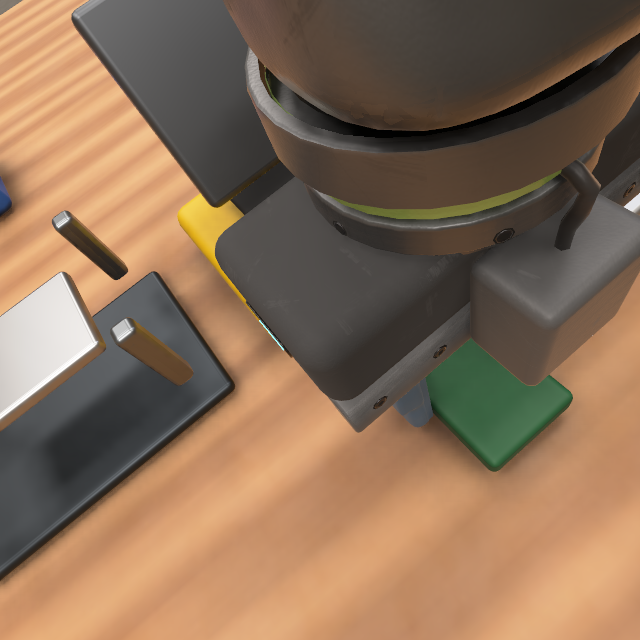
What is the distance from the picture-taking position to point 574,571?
173 mm

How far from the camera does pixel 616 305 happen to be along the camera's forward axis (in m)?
0.110

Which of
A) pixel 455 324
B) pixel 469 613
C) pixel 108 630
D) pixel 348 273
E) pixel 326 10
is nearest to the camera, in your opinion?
pixel 326 10

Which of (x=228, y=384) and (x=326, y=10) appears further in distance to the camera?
(x=228, y=384)

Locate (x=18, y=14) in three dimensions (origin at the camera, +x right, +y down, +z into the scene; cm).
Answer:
(-39.9, -40.5, 61.9)

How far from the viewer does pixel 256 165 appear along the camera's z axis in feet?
0.745

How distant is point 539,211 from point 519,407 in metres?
0.125

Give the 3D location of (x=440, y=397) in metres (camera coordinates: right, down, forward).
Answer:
(0.051, 0.033, 0.200)

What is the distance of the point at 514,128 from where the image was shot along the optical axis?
6.2 cm

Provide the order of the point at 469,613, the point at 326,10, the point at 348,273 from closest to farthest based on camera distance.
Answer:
1. the point at 326,10
2. the point at 348,273
3. the point at 469,613

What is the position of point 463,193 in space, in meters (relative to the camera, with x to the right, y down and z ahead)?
(0.022, -0.019, 0.071)

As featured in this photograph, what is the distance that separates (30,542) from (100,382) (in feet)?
0.278

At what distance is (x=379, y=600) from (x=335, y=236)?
0.156m

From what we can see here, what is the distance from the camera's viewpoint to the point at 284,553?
0.203 meters

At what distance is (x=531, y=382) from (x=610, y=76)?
0.071 m

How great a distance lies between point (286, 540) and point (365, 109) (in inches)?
7.62

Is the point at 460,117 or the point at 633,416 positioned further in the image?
the point at 633,416

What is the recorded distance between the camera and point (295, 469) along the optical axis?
0.722 feet

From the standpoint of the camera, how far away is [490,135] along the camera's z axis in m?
0.063

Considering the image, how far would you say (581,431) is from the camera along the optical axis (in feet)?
0.638

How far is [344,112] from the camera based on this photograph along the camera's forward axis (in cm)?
6.2

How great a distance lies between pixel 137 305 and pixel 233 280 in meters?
0.203

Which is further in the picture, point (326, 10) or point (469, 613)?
point (469, 613)
